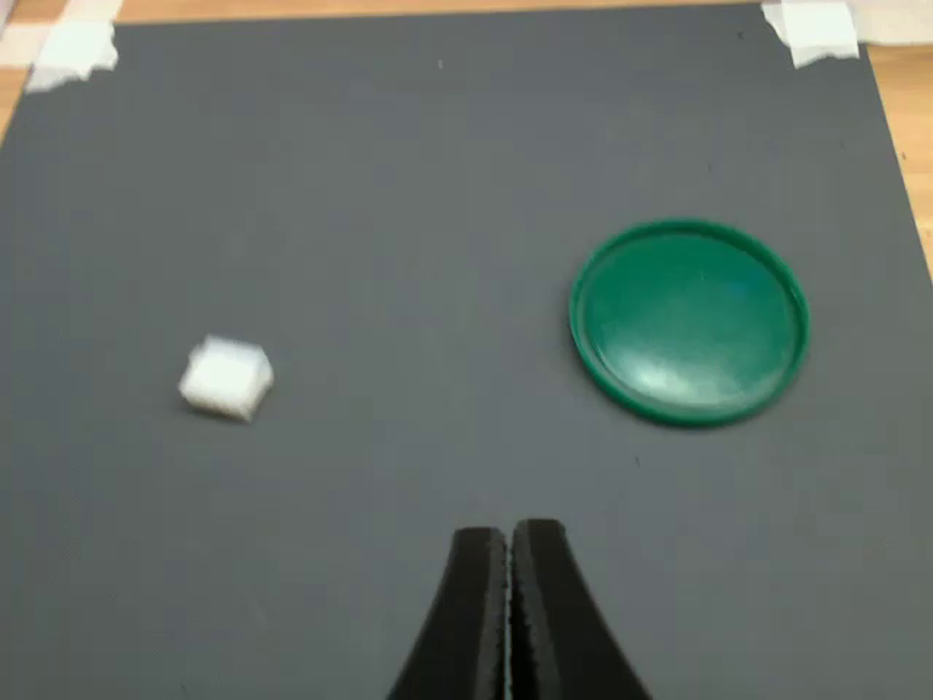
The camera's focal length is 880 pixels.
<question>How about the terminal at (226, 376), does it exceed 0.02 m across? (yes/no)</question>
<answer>Yes.</answer>
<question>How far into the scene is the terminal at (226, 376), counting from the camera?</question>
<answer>Roughly 12.5 in.</answer>
